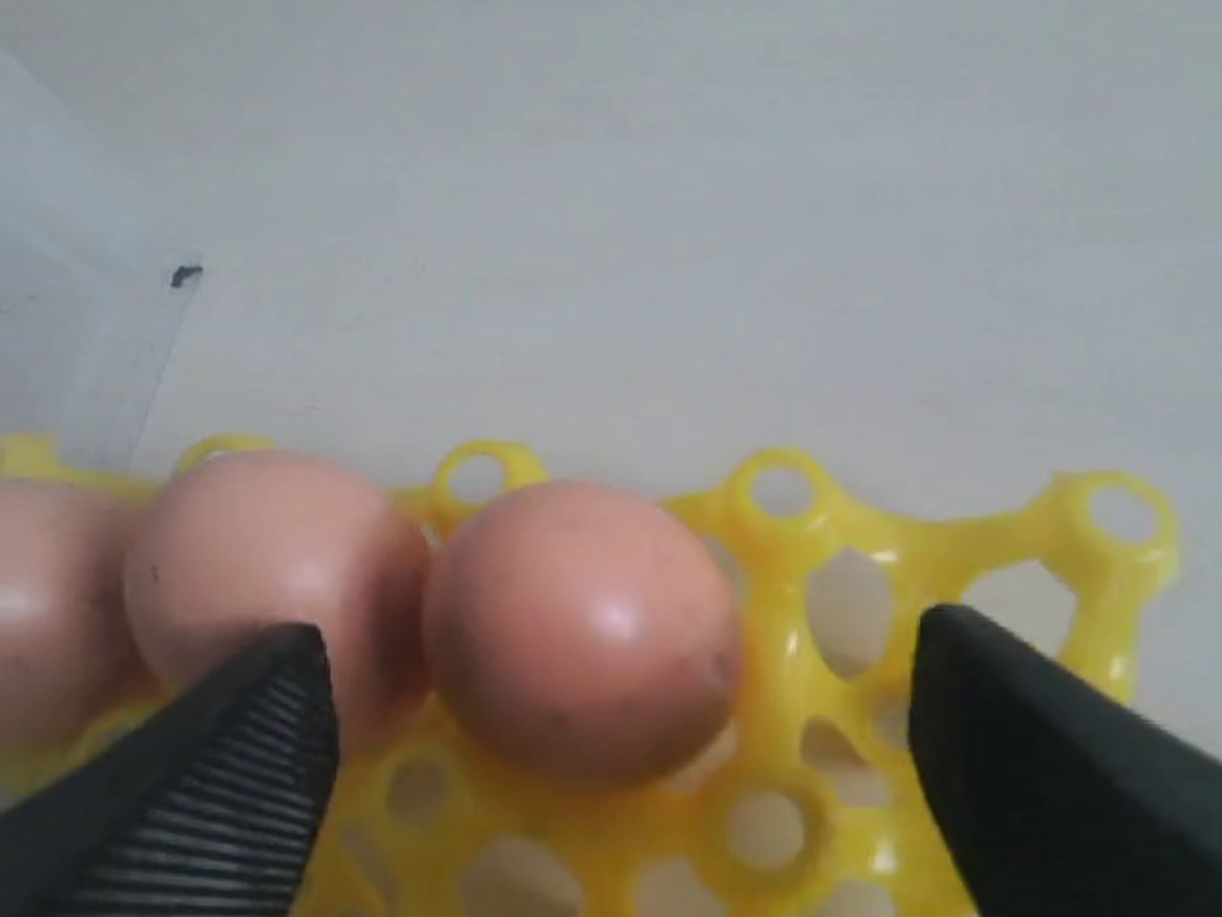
Give your best guess for how wide the tray egg located at (573, 619) is. (in inches)
Answer:
1.7 inches.
How far away from the viewer does the tray egg located at (573, 619) sit, in inches?
Answer:
4.8 inches.
